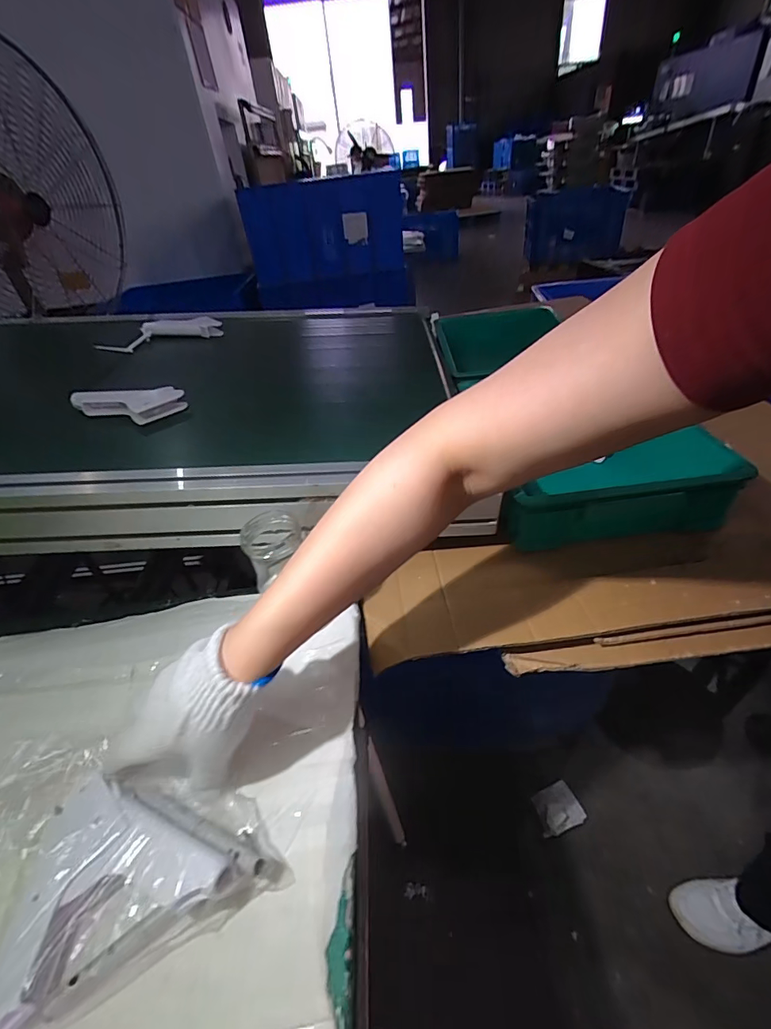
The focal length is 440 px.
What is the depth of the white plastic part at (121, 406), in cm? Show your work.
Endpoints: (75, 409), (187, 402)
Actual size ~ 15.3 cm
Size in pixels = sqrt((187 - 75)**2 + (409 - 402)**2) = 112 px
Distance = focal length * actual size / size in pixels = 440 * 15.3 / 112 = 60.1 cm
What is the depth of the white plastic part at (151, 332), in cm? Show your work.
Endpoints: (94, 345), (221, 322)
Actual size ~ 24.7 cm
Size in pixels = sqrt((221 - 94)**2 + (345 - 322)**2) = 129 px
Distance = focal length * actual size / size in pixels = 440 * 24.7 / 129 = 84.2 cm
